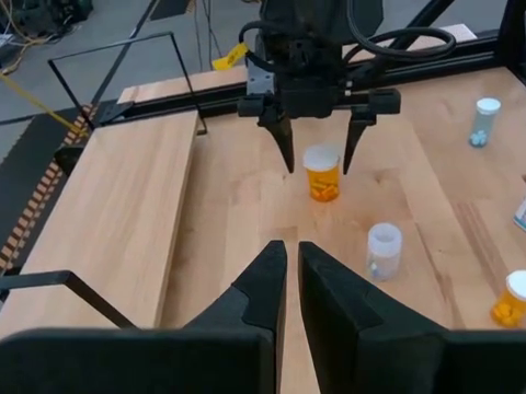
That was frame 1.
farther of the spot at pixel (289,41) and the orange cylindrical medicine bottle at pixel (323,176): the orange cylindrical medicine bottle at pixel (323,176)
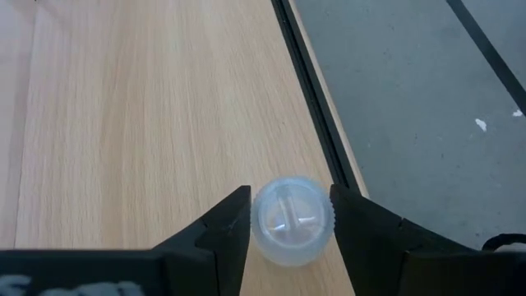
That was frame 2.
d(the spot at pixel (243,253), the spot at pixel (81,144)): 15.2 centimeters
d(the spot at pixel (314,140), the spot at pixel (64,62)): 20.0 centimeters
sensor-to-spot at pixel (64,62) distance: 20.4 centimeters
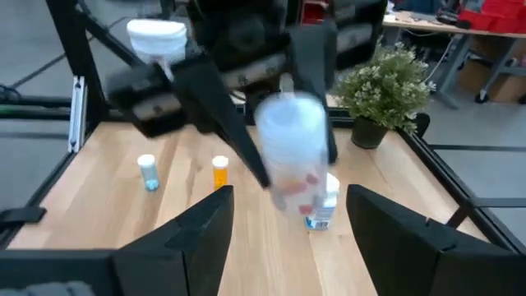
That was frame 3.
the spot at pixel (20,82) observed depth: 227.0 centimeters
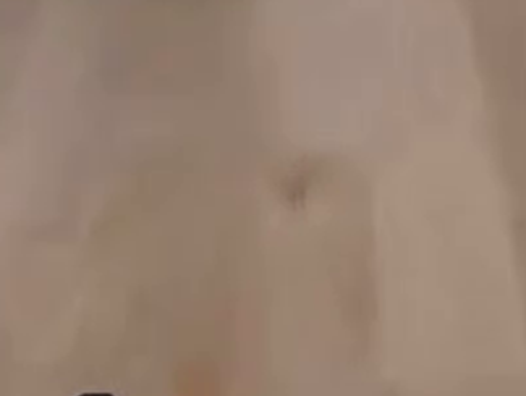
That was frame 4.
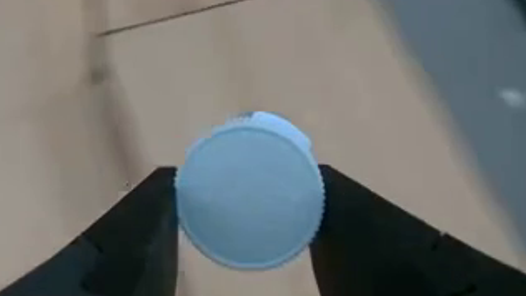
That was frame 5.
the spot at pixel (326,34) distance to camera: 36.3 centimeters
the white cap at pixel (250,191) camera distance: 9.6 centimeters
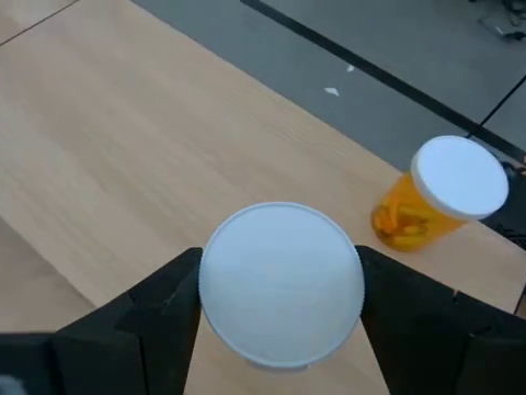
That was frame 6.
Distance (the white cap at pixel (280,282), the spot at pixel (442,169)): 12.1 centimeters
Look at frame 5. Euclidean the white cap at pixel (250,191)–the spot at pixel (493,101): 155.8 centimeters
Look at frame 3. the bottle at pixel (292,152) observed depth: 11.4 centimeters
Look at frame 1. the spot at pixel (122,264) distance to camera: 40.7 centimeters
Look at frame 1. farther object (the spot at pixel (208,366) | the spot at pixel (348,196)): the spot at pixel (348,196)
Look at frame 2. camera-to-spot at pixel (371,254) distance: 7.3 centimeters
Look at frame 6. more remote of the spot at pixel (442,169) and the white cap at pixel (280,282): the spot at pixel (442,169)
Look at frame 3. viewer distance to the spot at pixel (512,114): 272.2 centimeters
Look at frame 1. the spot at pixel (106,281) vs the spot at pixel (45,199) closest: the spot at pixel (106,281)
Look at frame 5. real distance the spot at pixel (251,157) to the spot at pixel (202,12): 26.7 centimeters
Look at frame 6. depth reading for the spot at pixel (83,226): 20.8 centimeters
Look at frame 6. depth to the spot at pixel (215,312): 9.2 centimeters
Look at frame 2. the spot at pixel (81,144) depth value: 17.8 centimeters
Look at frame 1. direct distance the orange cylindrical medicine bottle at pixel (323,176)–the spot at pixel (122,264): 25.9 centimeters
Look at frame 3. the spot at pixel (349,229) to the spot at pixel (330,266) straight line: 7.8 centimeters
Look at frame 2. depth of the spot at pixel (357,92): 108.9 centimeters
